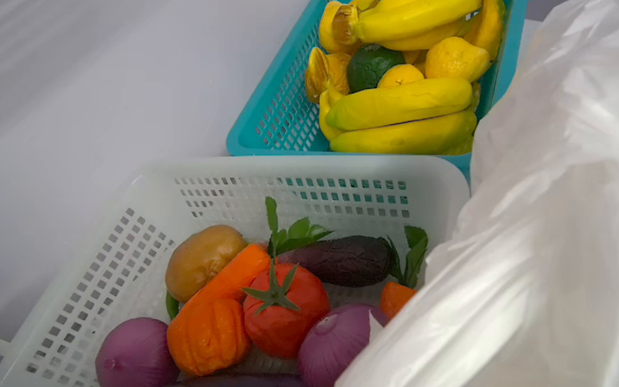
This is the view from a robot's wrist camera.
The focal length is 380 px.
Query: Report the depth value at the surface at (320,302). (in metres)
Result: 0.307
Query: Please determine whether the surface at (291,283) is closer to the camera than the surface at (19,189).
Result: Yes
Query: The surface at (486,338) is how far from the camera, in metres?
Result: 0.068
Query: Is the surface at (271,91) nearer the camera than the surface at (219,278), or is it the reverse?
Result: surface at (219,278)
Query: What's the as-the-crow-flies distance from the surface at (486,338) to the surface at (291,283), in metres?
Result: 0.256
